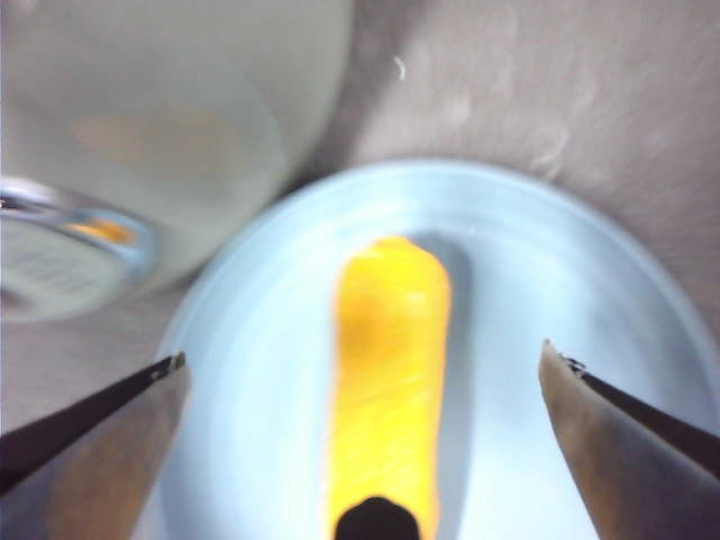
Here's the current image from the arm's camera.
measured depth of the surface at (125, 44) (millimetres) ... 128
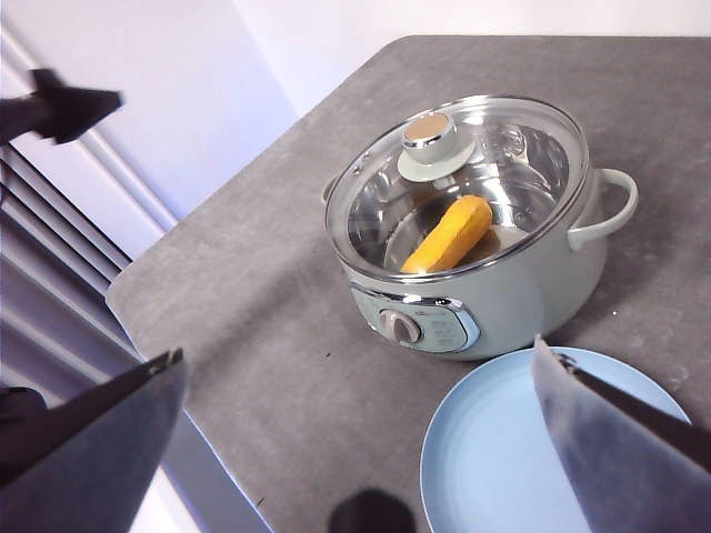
measured depth of the stubby yellow corn @ (447, 233) (millimetres) ... 482
